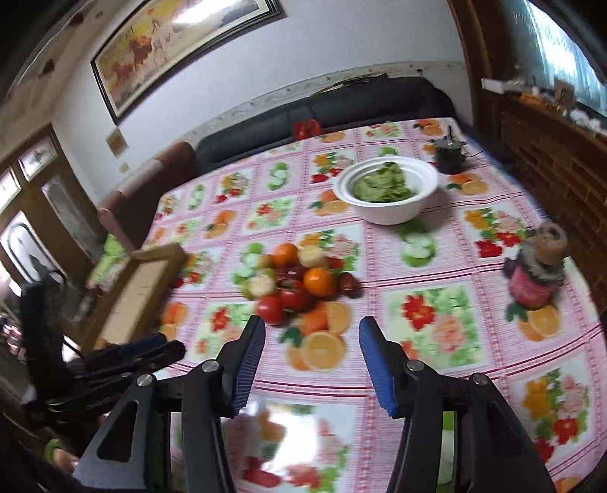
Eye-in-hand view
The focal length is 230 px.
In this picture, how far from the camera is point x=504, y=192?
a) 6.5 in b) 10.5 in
b) 10.5 in

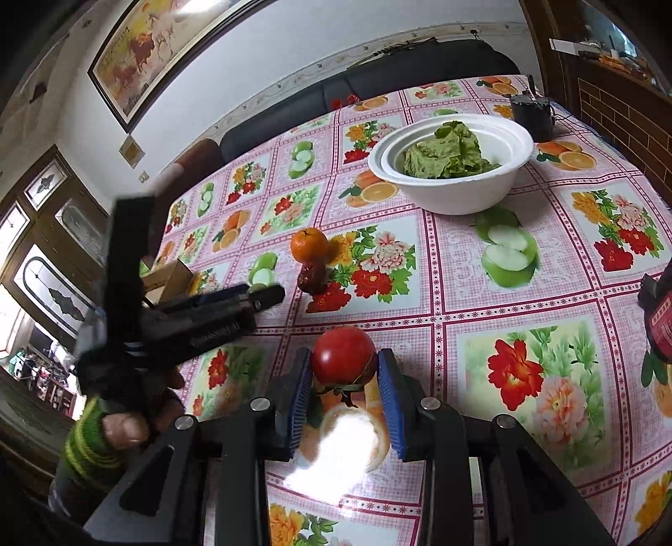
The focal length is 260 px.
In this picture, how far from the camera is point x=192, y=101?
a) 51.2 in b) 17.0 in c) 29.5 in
a) 51.2 in

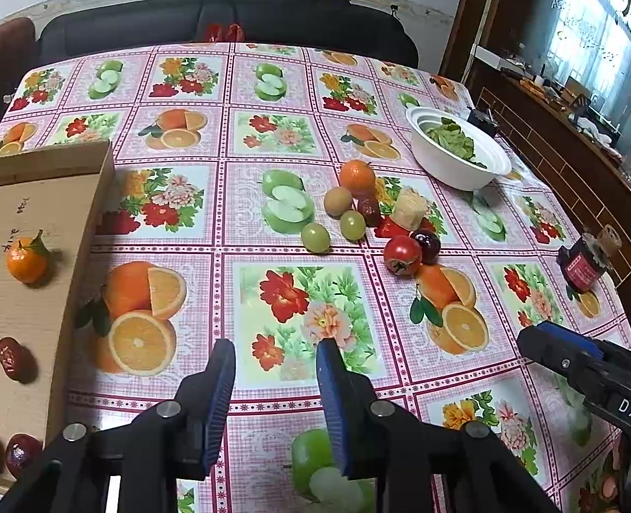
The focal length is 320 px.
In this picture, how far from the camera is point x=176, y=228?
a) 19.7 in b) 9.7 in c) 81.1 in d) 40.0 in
b) 9.7 in

